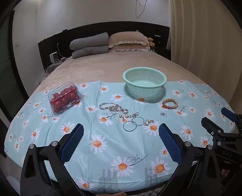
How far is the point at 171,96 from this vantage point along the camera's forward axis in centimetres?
39.9

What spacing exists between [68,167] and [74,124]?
159mm

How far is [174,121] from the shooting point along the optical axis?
29.3cm

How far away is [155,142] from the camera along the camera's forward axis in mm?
239

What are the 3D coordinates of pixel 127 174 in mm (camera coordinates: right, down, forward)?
(17, 197, 182)

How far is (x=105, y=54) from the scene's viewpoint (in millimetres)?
1223

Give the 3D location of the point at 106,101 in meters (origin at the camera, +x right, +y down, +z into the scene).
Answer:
(-0.061, 0.014, 0.393)

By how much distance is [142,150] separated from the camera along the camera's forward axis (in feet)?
0.74

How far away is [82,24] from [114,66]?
148.4cm

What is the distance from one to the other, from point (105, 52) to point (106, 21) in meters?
0.79

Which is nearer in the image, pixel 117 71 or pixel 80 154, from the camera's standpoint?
pixel 80 154

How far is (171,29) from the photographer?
3.957 feet

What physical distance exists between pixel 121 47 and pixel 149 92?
4.145ft

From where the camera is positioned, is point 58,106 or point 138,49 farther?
point 138,49

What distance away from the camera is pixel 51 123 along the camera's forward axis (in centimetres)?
29.4

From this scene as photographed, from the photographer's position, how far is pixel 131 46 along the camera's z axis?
4.421 feet

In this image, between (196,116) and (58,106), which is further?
(58,106)

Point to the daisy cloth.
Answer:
(121, 144)
